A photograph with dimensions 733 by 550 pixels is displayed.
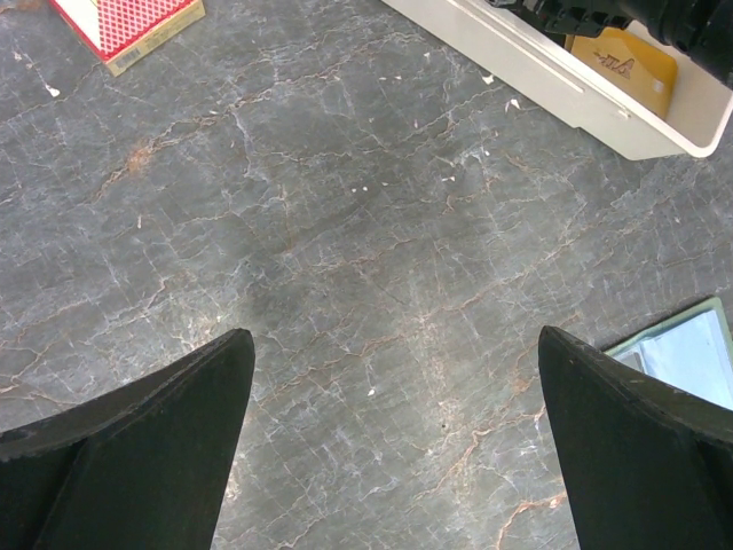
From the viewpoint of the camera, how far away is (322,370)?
31.9cm

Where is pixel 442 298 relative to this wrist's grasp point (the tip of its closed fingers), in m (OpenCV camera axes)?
(0.043, -0.003, 0.184)

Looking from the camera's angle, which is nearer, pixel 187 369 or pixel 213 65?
pixel 187 369

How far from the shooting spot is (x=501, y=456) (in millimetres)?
342

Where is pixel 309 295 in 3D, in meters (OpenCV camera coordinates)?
(-0.035, 0.013, 0.317)

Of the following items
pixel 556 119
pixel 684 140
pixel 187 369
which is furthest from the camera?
pixel 556 119

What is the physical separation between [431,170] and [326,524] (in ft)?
0.793

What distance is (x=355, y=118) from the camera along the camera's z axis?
1.056 feet

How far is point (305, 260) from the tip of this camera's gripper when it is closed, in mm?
176

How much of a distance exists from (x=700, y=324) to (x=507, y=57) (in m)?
0.248

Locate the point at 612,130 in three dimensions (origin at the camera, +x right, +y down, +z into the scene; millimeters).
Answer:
(168, -99, 326)

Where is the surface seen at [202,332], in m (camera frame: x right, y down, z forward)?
(-0.098, 0.035, 0.306)

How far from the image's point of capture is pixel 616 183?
358mm

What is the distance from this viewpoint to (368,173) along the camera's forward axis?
12.74 inches

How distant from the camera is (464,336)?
33.6cm

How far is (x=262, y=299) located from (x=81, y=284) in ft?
0.332

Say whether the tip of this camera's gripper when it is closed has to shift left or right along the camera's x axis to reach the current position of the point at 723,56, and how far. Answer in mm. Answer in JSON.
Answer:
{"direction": "right", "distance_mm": 127}

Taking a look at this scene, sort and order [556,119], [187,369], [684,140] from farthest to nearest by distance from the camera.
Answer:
[556,119], [684,140], [187,369]

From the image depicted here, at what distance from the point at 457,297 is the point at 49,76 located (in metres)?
0.276

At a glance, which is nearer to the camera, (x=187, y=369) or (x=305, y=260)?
(x=187, y=369)

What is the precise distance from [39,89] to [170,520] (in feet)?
0.933

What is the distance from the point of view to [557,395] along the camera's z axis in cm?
12.7

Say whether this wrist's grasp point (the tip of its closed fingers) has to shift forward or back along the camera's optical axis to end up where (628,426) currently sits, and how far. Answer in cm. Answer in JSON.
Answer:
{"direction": "back", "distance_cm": 6.1}

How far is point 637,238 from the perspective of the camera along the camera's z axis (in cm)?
36.1

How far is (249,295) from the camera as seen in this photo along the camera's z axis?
1.020 ft

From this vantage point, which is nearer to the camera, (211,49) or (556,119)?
(211,49)

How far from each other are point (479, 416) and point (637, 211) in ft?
0.640
